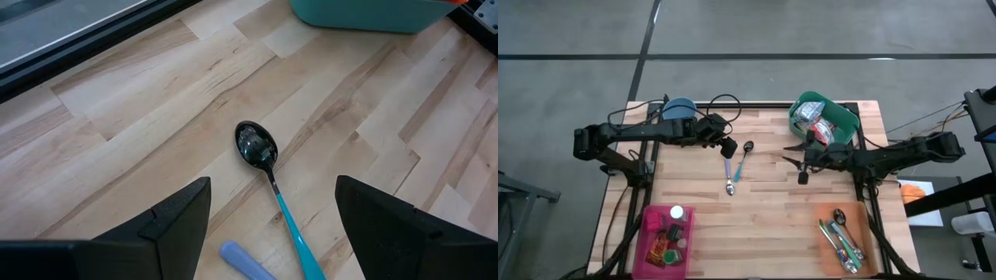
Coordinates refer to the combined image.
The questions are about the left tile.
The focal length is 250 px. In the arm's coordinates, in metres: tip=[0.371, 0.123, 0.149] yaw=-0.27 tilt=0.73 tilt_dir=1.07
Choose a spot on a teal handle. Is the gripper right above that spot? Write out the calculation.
Teal handle: pixel (294, 232)
Going straight down, the gripper lands at: (231, 216)
Offset right in the image ≈ 0.066 m
Offset up in the image ≈ -0.016 m
Image right, in the arm's axes = (cos(yaw), sin(yaw)) = (cos(-0.27), sin(-0.27)) = (0.964, -0.267)
Image up, in the arm's axes = (-sin(yaw), cos(yaw)) = (0.267, 0.964)
Move = offset right × image right + offset up × image up = 0.066 × (0.964, -0.267) + (-0.016) × (0.267, 0.964) = (0.059, -0.033) m
Goal = tip + move = (0.371, 0.123) + (0.059, -0.033) = (0.430, 0.090) m
Distance to move = √(0.059² + (-0.033)²) = 0.068 m
Lined up (within 0.02 m)? 0.068 ≥ 0.02, so no
